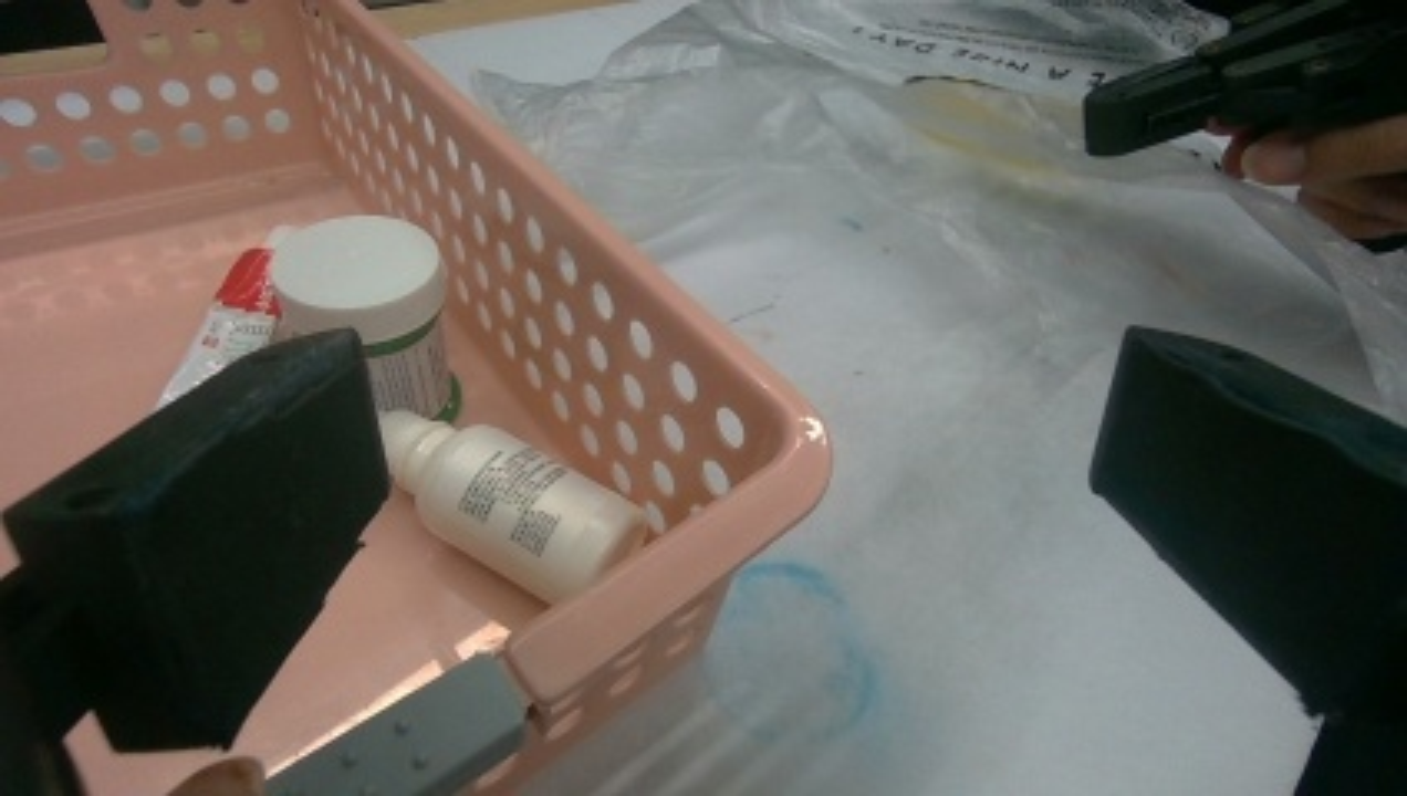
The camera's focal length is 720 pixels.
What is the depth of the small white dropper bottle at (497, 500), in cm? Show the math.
Real size ≈ 2.8 cm
Opposite edges: (470, 551), (528, 446)
Size in pixels = √((528 - 470)² + (551 - 446)²) = 120 px
Depth = focal length × real size / size in pixels = 720 × 2.8 / 120 = 16.8 cm
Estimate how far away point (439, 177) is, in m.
0.211
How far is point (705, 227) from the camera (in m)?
0.310
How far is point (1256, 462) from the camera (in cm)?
6.4
